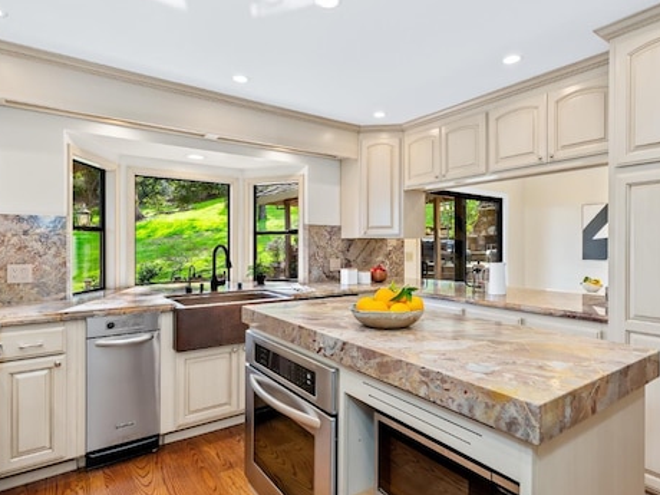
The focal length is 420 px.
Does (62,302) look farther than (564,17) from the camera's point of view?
Yes

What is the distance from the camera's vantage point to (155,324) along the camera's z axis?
2.70 m

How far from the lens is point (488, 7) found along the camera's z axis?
79.4 inches

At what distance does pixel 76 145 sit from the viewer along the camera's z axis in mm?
3033

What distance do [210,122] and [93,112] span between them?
30.0 inches

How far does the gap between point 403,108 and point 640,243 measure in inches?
81.1

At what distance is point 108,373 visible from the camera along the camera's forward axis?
2518 millimetres

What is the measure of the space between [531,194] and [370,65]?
12.4 feet

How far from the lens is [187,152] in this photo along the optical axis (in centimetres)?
352

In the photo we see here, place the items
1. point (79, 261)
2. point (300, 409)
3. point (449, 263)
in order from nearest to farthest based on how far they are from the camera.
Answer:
point (300, 409), point (79, 261), point (449, 263)

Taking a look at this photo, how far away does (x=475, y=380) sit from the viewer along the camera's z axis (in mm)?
965

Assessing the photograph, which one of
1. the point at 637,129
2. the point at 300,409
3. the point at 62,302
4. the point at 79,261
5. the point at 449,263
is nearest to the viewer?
the point at 300,409

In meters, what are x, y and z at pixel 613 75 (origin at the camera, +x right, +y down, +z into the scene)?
(1.48, -0.90, 2.16)

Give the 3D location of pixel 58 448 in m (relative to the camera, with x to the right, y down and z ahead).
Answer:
(-1.51, 1.12, 2.37)

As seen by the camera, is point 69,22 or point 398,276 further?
point 398,276

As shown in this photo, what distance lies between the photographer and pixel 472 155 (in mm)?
3310

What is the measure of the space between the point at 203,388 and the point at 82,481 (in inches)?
31.5

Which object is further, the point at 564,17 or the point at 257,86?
the point at 257,86

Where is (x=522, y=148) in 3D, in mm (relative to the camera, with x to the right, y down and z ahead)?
(1365, -696, 2923)

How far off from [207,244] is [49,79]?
1.83 m

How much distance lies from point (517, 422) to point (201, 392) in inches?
97.1

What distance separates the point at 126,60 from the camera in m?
2.65

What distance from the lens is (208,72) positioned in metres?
2.80
